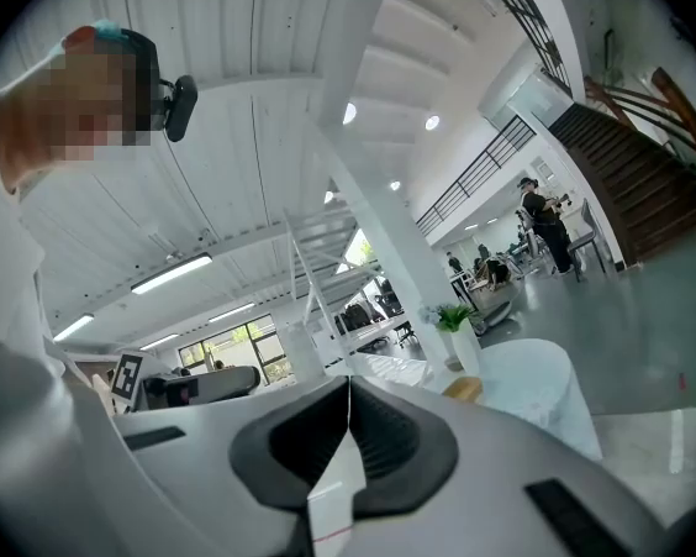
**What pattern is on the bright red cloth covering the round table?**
The cloth on the round table is white or pale, not bright red.

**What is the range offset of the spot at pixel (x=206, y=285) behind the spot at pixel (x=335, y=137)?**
1.88 m

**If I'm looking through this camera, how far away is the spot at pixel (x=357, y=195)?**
1.14 m

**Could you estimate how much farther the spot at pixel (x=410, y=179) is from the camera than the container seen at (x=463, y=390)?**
5.11 m

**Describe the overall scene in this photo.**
A wide-angle view shows a bright indoor space with a white ribbed ceiling, strip lights and a smooth grey floor, with the gripper's dark jaws in the foreground. A cloth-covered table and a vase of flowers stand near a white pillar, while a person in dark clothes stands near a staircase on the right. Someone close to the camera on the left has a pixelated face, and more people and equipment are in the background.

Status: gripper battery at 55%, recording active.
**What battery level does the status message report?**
55%

